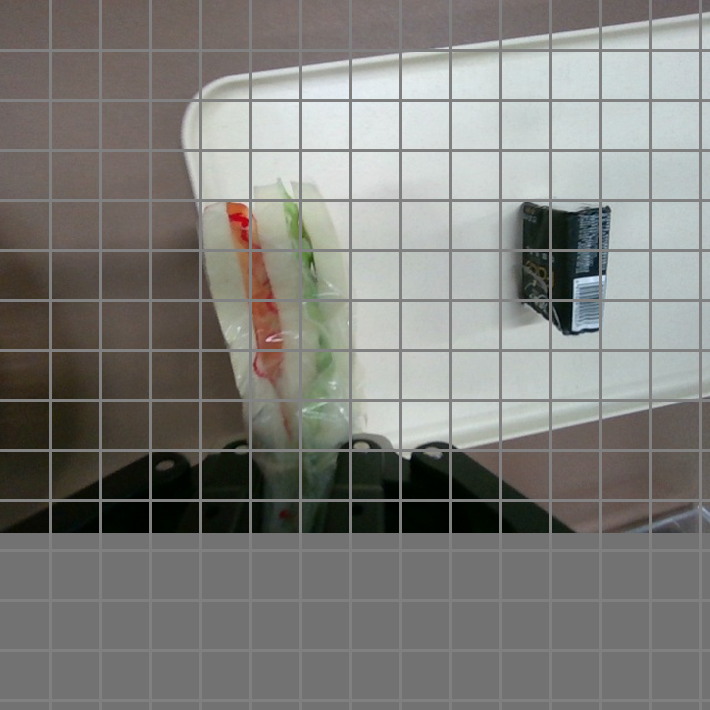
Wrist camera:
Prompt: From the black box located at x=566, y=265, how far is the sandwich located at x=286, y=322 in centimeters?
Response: 18

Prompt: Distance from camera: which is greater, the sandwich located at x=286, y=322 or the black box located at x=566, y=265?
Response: black box

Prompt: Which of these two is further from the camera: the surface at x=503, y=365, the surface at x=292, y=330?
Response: surface at x=503, y=365

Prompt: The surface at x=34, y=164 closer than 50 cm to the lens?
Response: yes

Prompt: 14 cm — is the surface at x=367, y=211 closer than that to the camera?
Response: no

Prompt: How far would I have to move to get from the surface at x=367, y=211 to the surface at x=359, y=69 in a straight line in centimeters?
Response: 8

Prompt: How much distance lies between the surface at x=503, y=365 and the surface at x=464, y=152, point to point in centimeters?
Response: 15

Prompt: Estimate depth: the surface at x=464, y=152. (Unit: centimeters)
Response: 27

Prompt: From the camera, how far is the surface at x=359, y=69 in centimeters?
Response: 25

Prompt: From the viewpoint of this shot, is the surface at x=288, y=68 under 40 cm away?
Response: yes

